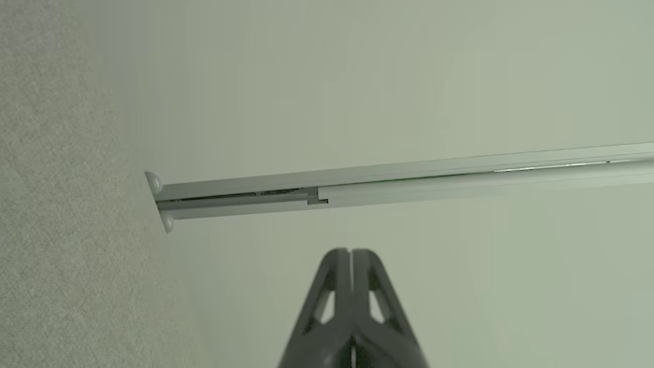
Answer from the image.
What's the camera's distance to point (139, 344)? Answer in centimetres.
About 32.9 cm.
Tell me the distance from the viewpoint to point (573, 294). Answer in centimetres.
About 86.8 cm.
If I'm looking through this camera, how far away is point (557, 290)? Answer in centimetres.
About 86.4 cm.
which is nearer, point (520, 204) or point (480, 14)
Point (480, 14).
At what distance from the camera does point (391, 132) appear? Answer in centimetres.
About 72.8 cm.
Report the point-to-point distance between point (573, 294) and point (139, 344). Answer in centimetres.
About 83.6 cm.
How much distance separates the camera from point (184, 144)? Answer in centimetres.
About 73.4 cm.
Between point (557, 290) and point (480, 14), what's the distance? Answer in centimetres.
About 55.1 cm.
